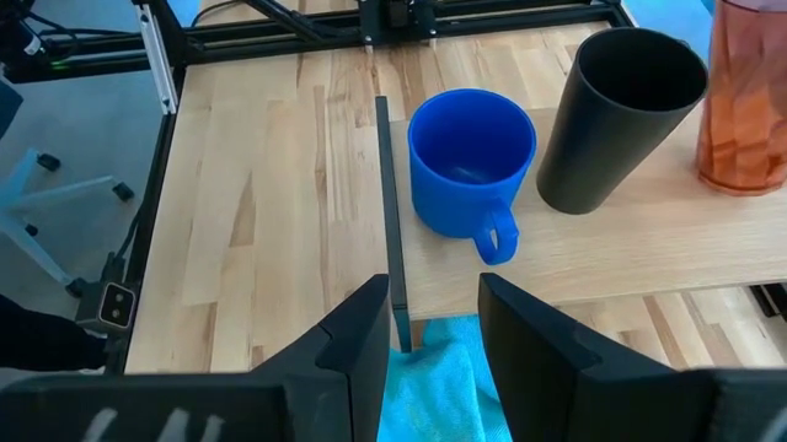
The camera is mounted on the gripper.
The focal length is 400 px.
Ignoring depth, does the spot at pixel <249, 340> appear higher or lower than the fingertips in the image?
Lower

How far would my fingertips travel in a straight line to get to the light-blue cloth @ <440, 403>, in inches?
12.1 inches

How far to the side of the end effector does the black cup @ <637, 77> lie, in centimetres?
15.2 centimetres right

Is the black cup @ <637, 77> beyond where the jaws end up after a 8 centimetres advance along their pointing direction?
Yes

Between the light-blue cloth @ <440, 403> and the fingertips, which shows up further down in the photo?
The light-blue cloth @ <440, 403>

